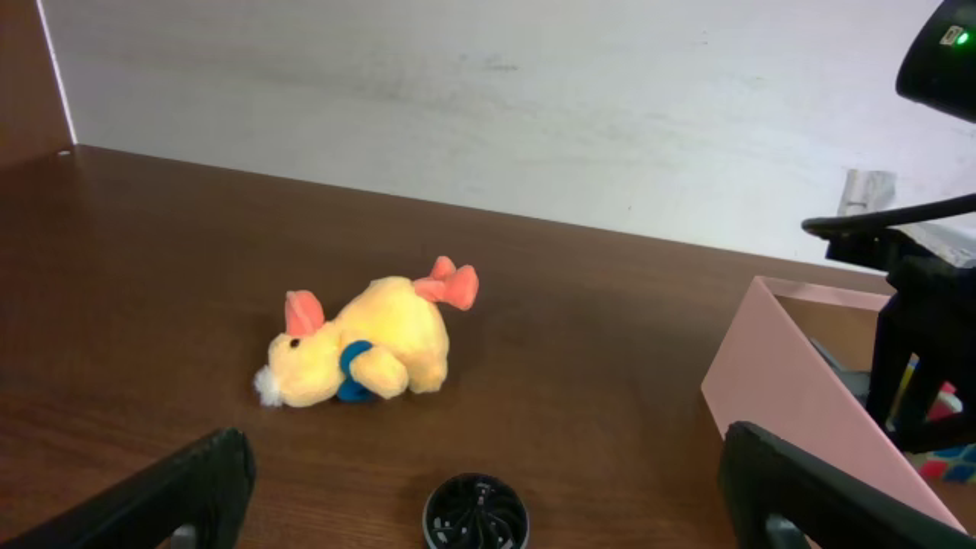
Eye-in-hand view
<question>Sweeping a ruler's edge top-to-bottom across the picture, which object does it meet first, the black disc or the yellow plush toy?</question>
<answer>The yellow plush toy.</answer>
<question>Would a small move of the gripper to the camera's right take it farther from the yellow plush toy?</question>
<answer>Yes.</answer>
